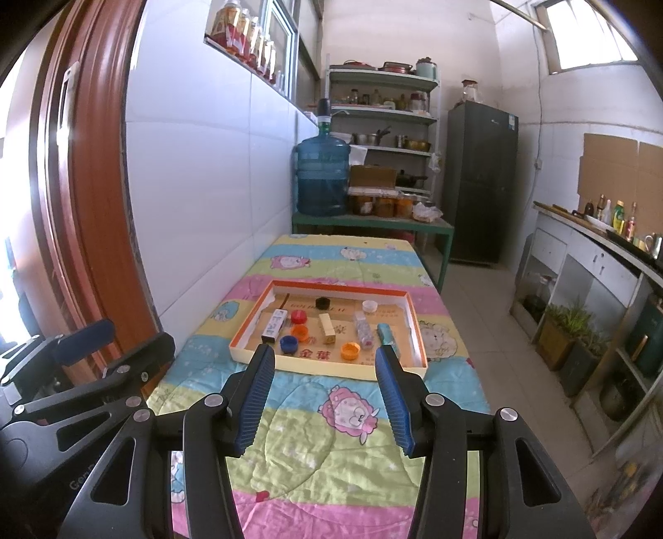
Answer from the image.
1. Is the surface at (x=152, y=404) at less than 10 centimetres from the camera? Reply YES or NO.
NO
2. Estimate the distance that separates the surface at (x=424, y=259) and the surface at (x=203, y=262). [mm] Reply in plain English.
A string stretched from the surface at (x=424, y=259) to the surface at (x=203, y=262) would measure 2026 millimetres.
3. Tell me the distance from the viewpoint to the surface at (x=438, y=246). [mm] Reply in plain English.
From the viewpoint of this photo, the surface at (x=438, y=246) is 2375 millimetres away.
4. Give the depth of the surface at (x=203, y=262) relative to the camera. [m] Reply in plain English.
From the viewpoint of this photo, the surface at (x=203, y=262) is 0.474 metres away.
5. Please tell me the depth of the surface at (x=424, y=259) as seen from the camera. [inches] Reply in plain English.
The surface at (x=424, y=259) appears at a camera distance of 84.8 inches.
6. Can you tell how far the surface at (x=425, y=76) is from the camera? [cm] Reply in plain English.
From the viewpoint of this photo, the surface at (x=425, y=76) is 159.4 centimetres away.
